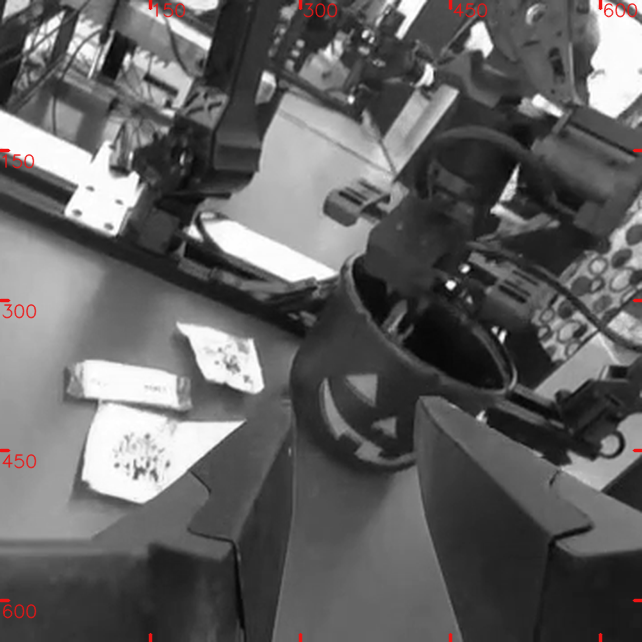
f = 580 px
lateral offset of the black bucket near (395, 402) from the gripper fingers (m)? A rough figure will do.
right: 0.05 meters

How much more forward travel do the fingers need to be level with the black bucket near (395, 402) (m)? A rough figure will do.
roughly 0.29 meters

